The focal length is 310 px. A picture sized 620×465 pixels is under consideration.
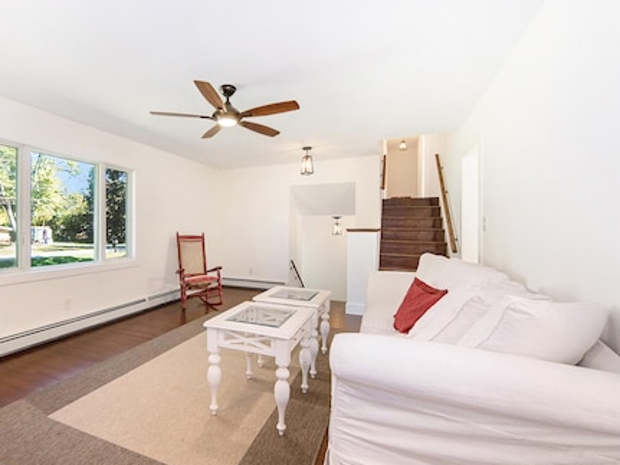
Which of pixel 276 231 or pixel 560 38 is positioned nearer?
pixel 560 38

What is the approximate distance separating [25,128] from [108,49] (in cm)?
157

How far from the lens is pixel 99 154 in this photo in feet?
10.7

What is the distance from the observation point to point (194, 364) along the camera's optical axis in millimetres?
2436

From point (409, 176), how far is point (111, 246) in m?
6.62

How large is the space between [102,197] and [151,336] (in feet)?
5.89

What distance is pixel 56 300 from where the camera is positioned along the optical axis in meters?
2.76

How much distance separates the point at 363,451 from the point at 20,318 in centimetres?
311

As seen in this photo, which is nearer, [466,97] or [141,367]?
[141,367]

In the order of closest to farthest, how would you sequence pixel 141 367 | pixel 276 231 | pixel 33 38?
pixel 33 38
pixel 141 367
pixel 276 231

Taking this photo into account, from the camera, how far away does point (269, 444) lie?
64.0 inches

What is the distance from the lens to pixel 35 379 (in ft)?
6.53

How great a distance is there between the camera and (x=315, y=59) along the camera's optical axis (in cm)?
217

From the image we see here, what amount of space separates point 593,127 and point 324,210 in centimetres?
519

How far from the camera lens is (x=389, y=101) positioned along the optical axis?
3050 millimetres

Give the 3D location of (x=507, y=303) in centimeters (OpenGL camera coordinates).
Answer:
(69, -26, -132)

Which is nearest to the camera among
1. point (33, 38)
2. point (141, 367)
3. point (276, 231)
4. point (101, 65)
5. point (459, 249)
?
point (33, 38)

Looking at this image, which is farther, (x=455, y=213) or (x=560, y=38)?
(x=455, y=213)

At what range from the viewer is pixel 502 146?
2.55 m

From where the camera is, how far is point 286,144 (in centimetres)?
434

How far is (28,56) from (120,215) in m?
2.29

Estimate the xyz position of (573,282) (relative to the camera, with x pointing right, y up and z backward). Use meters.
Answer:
(1.11, -0.22, -1.62)

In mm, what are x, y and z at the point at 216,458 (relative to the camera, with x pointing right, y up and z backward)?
(-478, -1105, -1470)
